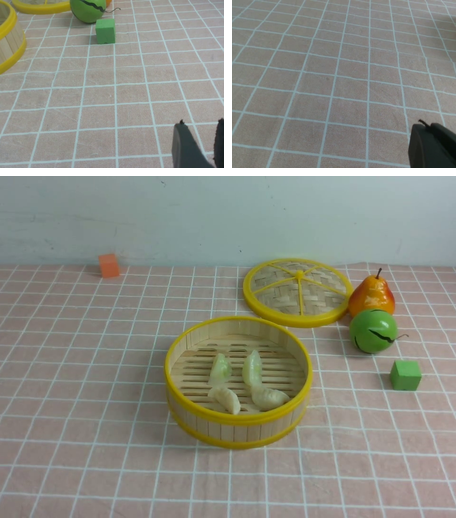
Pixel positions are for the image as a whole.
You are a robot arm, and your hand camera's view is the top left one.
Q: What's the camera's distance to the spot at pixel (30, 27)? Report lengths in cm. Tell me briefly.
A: Roughly 48.2 cm.
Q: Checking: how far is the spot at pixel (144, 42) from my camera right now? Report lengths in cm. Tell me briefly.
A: Around 40.8 cm.
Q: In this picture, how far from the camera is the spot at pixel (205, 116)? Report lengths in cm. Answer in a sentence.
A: It's 26.9 cm away.
